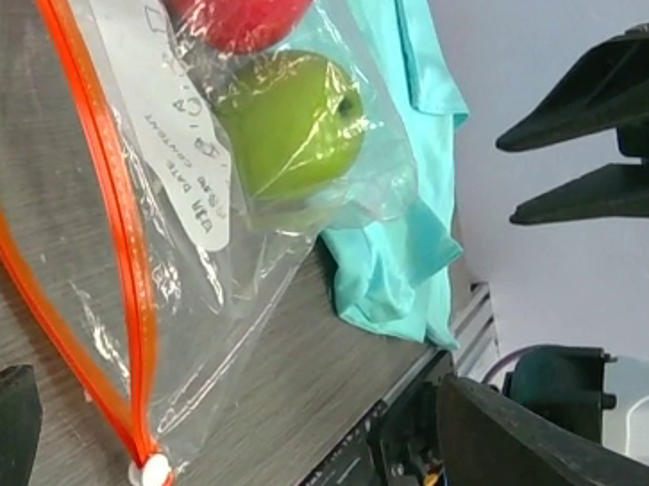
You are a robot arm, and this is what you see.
Q1. Tell me whether the orange zip strip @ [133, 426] is left or right of the end effector. Answer in a sentence.
A1. Horizontally, the orange zip strip is offset from the gripper to the left.

Q2. Say the depth of the orange zip strip. (in centimeters) Answer in a sentence.
A2. The orange zip strip has a depth from the camera of 27.5cm.

